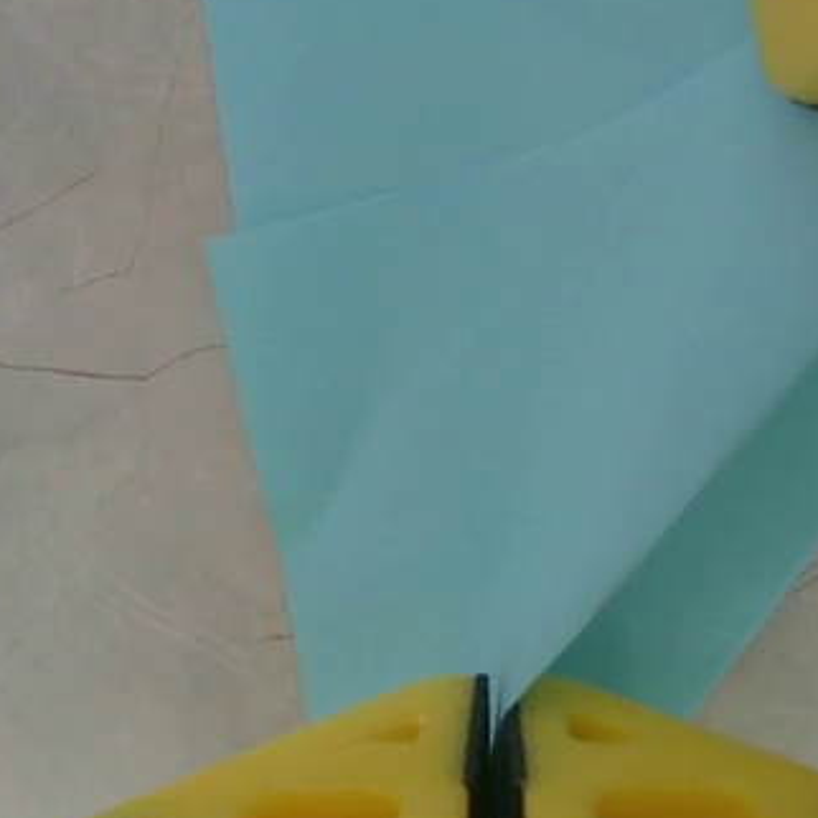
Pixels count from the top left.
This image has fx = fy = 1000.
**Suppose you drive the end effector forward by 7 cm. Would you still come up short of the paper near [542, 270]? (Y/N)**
N.

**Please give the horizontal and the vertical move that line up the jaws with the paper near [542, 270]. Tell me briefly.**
About 1 cm right and 3 cm up.

